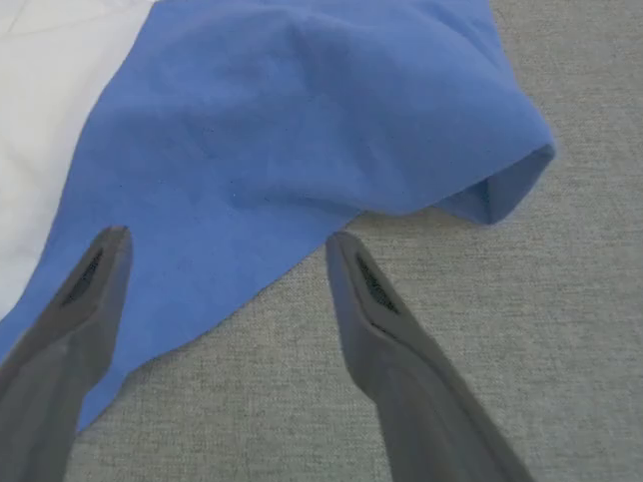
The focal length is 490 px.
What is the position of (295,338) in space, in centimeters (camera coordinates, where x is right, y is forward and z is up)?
(-0.9, 16.1, -3.1)

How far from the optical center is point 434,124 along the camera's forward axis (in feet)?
0.524

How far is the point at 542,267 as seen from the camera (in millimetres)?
180

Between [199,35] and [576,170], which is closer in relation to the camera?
[199,35]

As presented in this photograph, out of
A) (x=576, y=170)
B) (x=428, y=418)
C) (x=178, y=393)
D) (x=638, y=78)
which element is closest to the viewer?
(x=428, y=418)

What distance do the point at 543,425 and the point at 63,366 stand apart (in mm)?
135

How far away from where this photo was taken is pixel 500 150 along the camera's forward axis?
15.9 cm

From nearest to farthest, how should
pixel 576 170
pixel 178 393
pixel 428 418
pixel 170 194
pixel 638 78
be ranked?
pixel 428 418
pixel 178 393
pixel 170 194
pixel 576 170
pixel 638 78

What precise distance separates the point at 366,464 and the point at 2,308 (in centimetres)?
12.8

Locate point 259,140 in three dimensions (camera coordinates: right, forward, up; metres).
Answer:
(-0.021, 0.171, 0.035)

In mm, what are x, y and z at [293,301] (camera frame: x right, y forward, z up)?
(-10, 167, -20)

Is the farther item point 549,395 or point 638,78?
point 638,78

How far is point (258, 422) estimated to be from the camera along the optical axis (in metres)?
0.150

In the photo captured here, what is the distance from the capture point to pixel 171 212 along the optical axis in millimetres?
174

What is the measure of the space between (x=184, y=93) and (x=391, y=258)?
0.300 ft

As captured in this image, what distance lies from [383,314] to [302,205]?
100mm

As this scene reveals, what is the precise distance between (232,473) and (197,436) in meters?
0.014

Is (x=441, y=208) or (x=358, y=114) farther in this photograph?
(x=441, y=208)

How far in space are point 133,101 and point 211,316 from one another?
7.9 cm

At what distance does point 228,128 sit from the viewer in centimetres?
16.6

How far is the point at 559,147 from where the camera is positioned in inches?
8.09

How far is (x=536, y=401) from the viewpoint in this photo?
0.159 metres

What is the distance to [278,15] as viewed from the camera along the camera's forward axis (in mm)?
160
